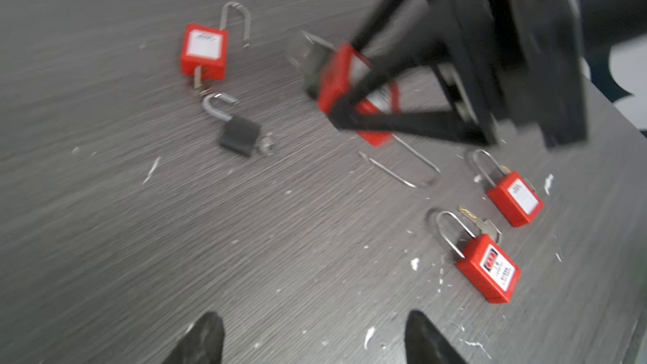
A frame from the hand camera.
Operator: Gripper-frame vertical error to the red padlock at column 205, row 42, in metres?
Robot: Up by 0.053 m
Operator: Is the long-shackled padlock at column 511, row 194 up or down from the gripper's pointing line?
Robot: Down
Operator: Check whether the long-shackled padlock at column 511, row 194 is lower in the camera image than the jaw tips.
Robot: No
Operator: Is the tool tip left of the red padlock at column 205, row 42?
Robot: No
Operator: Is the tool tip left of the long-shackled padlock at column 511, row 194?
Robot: Yes
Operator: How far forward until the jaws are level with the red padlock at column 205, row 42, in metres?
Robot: 0.243 m
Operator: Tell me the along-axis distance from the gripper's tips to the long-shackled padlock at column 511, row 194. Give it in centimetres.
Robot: 20.9 cm
